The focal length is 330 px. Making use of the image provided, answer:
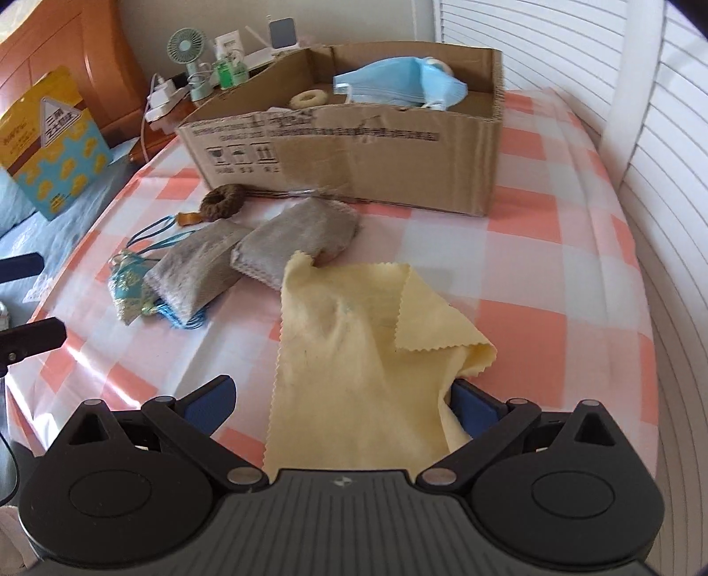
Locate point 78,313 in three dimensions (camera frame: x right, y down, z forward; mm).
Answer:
(-251, 8, 240)

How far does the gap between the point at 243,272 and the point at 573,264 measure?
0.725 ft

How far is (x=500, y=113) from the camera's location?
152mm

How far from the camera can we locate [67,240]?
48.7cm

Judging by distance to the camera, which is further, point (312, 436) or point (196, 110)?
point (196, 110)

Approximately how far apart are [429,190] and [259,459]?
19.0cm

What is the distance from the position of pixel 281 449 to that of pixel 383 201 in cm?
17.8

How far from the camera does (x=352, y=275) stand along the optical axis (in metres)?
0.17

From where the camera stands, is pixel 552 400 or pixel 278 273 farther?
pixel 278 273

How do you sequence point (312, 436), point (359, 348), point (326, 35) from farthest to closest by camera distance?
point (326, 35) > point (359, 348) > point (312, 436)

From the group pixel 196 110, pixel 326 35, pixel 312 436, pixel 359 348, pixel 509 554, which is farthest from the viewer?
pixel 326 35

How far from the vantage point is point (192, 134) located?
22.7cm

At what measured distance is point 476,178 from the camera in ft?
0.59

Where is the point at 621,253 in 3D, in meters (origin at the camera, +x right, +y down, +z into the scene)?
(0.204, -0.037, 0.174)

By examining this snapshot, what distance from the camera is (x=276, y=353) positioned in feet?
0.60

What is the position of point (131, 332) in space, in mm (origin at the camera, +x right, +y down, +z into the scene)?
(-158, 21, 212)

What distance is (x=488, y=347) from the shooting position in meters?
0.14

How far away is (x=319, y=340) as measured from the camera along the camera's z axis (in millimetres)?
151

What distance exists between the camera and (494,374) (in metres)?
0.15

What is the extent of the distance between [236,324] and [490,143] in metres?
0.18

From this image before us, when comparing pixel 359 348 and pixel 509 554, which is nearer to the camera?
pixel 509 554

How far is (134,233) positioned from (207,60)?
0.76m

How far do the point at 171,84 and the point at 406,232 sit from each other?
33.65 inches
